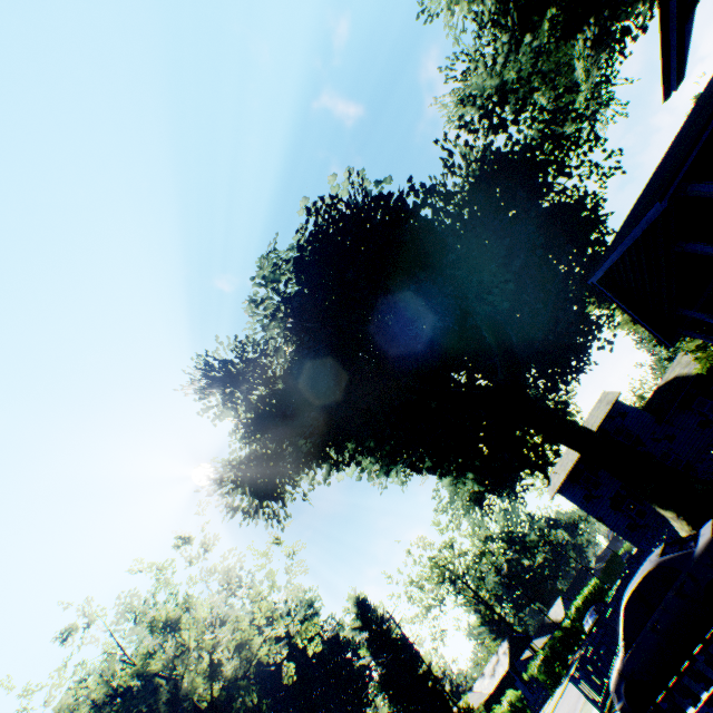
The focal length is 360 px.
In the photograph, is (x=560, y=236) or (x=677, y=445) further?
(x=677, y=445)

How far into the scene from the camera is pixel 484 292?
20.8 meters

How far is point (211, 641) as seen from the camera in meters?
21.9

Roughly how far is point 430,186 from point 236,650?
29746 mm

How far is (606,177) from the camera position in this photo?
17.1 meters

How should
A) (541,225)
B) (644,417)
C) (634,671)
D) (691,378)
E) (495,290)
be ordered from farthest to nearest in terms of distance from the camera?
(644,417)
(691,378)
(541,225)
(495,290)
(634,671)

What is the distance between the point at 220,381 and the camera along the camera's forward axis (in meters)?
18.7

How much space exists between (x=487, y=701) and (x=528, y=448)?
42.0m

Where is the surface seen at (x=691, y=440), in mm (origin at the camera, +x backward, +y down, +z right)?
(-28391, 6698, 26661)

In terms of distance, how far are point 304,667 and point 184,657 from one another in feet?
93.6

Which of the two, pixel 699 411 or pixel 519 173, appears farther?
pixel 699 411

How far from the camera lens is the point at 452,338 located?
24141 mm

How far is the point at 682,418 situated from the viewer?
95.2ft

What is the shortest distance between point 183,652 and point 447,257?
27886 millimetres

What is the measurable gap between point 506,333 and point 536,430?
246 inches

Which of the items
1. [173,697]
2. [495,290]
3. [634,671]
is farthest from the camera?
[173,697]

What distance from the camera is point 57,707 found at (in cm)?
2303

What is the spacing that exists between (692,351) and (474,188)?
19.4 metres

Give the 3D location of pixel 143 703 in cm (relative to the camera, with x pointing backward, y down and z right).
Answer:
(-2233, 2174, -1336)

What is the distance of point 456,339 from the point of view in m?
24.1

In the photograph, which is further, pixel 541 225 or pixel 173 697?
pixel 173 697

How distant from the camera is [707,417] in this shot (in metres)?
28.1

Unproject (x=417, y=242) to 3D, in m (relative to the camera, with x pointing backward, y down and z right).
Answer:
(-15.40, -4.93, 2.62)
